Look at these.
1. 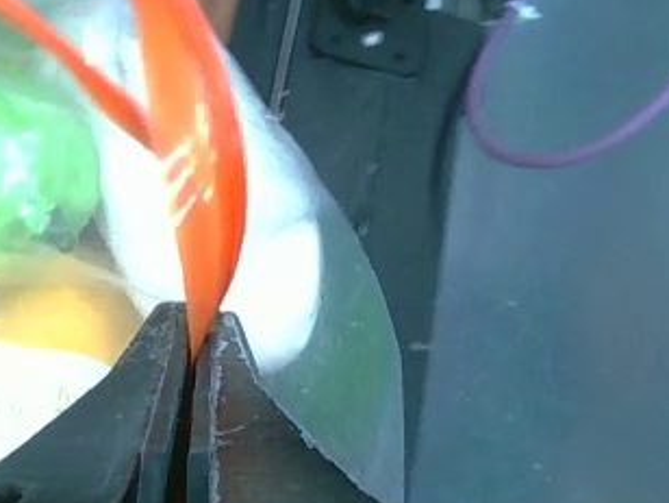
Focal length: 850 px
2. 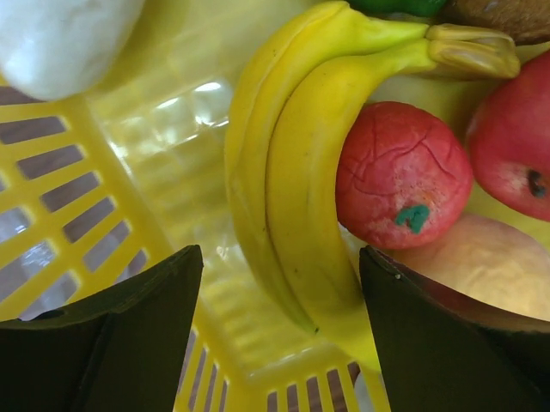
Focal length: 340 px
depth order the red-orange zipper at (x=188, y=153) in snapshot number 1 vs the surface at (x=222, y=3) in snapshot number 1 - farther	The surface at (x=222, y=3) in snapshot number 1.
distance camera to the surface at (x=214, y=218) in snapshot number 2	19.1 cm.
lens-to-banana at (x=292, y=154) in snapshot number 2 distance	11.7 cm.
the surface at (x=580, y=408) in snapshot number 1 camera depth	51.2 cm.
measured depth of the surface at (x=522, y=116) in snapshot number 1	53.9 cm.
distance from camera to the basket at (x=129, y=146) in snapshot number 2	17.4 cm.
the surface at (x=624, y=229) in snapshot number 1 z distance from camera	54.6 cm.
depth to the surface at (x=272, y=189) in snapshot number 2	12.1 cm.
